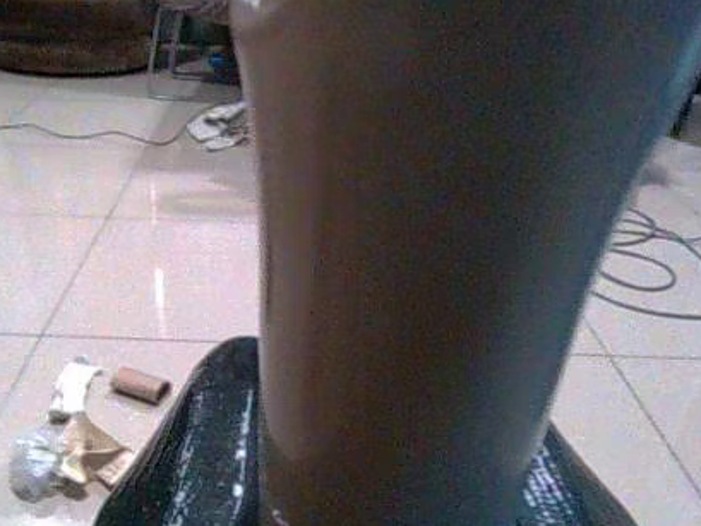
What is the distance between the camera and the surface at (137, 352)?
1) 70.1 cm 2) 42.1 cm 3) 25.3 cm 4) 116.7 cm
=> 4) 116.7 cm
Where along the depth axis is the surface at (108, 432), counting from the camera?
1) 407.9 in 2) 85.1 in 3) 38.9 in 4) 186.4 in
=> 3) 38.9 in
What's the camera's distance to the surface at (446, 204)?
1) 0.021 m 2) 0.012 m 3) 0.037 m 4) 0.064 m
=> 4) 0.064 m
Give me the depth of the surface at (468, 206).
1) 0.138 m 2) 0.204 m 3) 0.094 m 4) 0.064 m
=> 4) 0.064 m
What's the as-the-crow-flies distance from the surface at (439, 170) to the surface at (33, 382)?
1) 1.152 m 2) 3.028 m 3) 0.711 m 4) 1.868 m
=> 1) 1.152 m
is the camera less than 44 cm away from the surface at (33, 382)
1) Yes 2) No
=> 2) No
